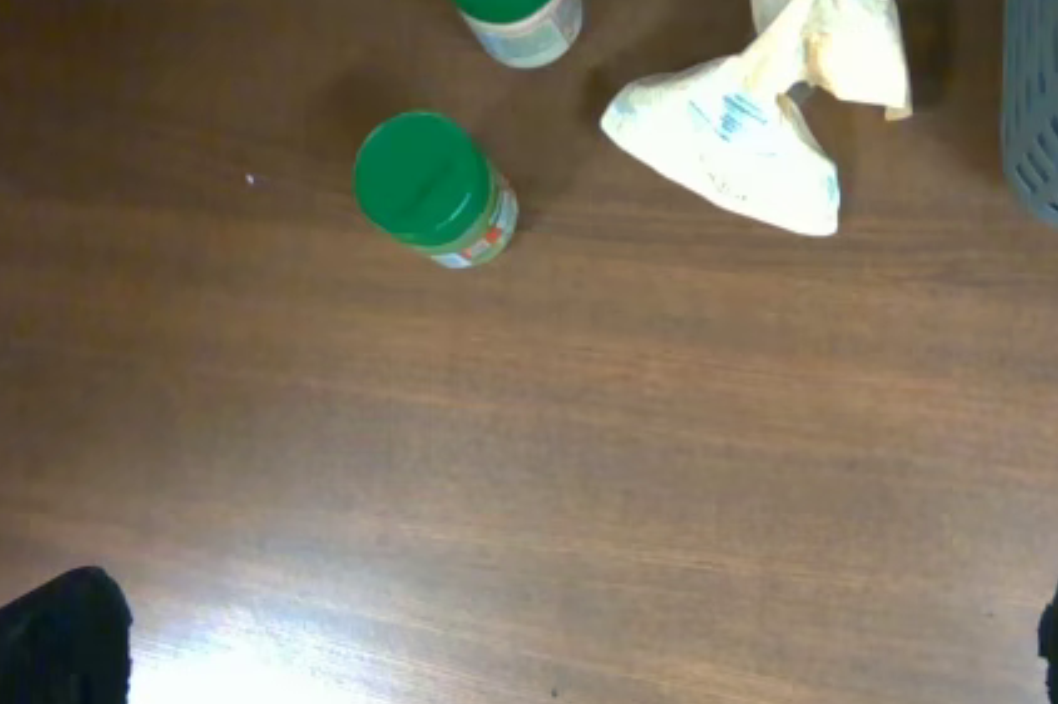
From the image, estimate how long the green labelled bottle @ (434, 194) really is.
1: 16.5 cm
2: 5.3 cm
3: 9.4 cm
3
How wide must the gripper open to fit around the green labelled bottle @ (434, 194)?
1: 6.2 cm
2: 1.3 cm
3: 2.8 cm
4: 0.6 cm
1
